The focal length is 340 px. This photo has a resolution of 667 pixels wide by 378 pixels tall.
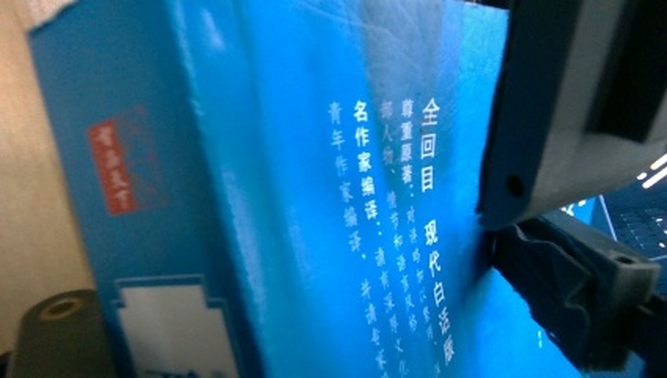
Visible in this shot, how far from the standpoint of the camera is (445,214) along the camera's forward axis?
0.085 metres

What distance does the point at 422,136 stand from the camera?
74mm

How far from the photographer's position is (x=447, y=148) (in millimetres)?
81

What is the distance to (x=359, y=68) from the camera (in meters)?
0.061

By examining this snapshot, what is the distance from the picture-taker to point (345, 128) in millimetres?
60

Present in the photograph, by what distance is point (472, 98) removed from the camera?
0.086 meters

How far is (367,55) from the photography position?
2.43 inches

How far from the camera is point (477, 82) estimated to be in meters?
0.086
